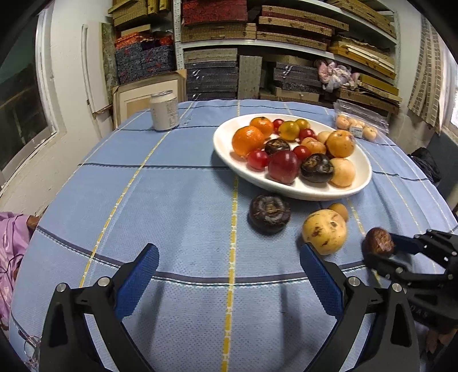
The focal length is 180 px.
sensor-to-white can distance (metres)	0.34
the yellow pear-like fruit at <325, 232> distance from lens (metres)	0.13
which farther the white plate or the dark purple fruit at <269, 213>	white plate
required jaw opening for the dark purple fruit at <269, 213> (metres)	0.04
